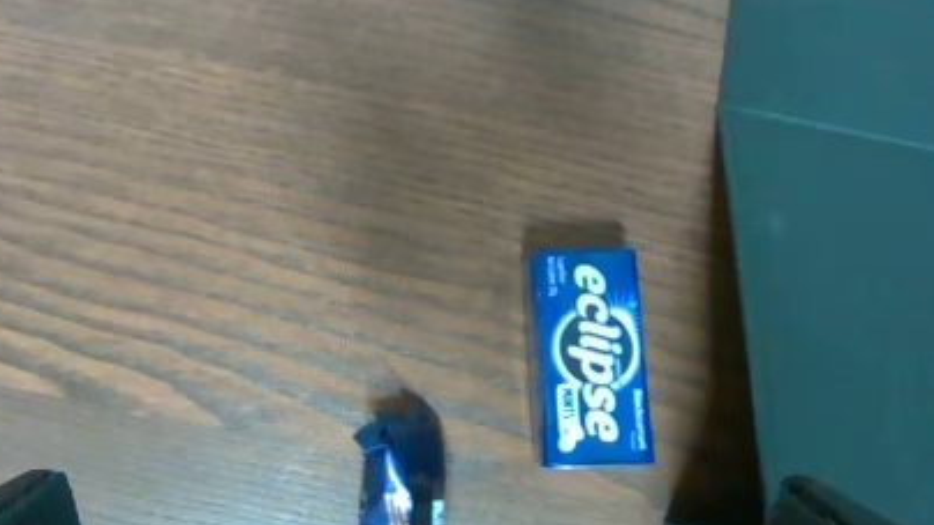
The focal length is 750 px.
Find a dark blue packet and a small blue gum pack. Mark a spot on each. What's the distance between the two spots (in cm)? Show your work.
Dark blue packet: at (401, 505), depth ≈ 24.7 cm
Small blue gum pack: at (590, 398), depth ≈ 26.1 cm
Gap in the image plane ≈ 7.3 cm
Depth gap = 26.1 − 24.7 = 1.4 cm
Total distance = √(gap in the image plane² + depth gap²) = √(7.3² + 1.4²) = 7.4 cm
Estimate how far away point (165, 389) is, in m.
0.282
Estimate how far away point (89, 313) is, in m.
0.287
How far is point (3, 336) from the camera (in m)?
0.284
